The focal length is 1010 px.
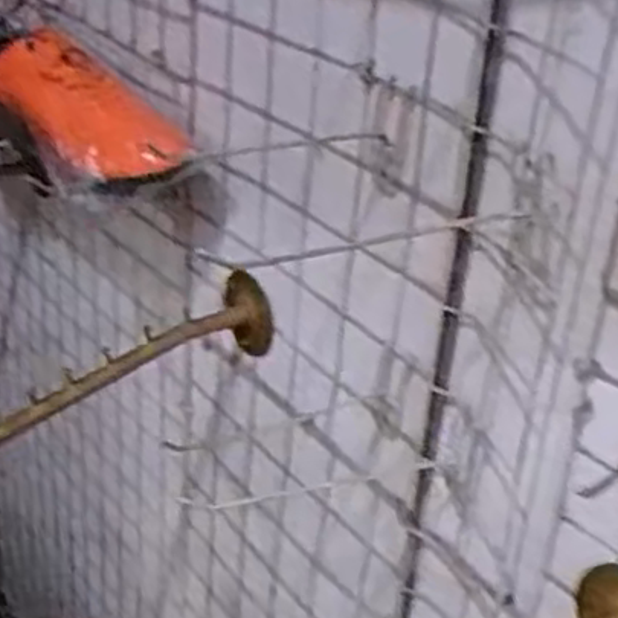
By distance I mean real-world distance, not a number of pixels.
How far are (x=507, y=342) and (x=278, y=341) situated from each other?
0.918 ft

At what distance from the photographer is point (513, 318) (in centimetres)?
62.4

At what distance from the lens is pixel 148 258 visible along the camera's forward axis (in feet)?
3.301

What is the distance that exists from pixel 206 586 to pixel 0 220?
0.539 metres

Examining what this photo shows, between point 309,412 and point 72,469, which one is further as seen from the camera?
point 72,469

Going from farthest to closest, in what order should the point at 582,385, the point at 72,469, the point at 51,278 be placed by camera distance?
the point at 72,469 → the point at 51,278 → the point at 582,385

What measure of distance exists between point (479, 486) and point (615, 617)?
12.2 cm

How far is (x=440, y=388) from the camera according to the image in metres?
0.687

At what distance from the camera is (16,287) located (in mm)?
1349

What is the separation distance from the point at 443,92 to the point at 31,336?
0.872 meters

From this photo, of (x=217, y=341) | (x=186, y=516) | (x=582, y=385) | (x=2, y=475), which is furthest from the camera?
(x=2, y=475)

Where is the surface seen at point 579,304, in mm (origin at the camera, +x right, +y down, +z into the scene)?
(151, -2, 573)

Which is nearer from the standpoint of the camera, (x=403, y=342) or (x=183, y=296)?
(x=403, y=342)

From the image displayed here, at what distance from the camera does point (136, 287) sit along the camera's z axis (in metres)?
1.061

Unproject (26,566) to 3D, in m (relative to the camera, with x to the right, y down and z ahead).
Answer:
(-0.453, 0.414, 1.597)

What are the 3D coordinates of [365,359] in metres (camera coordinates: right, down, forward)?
(0.042, 0.037, 0.751)

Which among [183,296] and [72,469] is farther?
[72,469]

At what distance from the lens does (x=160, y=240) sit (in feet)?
3.173

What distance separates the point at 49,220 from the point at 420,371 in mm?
614

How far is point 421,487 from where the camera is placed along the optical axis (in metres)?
0.728

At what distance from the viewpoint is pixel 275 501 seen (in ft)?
3.011

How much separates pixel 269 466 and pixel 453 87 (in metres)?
0.426

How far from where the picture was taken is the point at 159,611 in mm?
1217
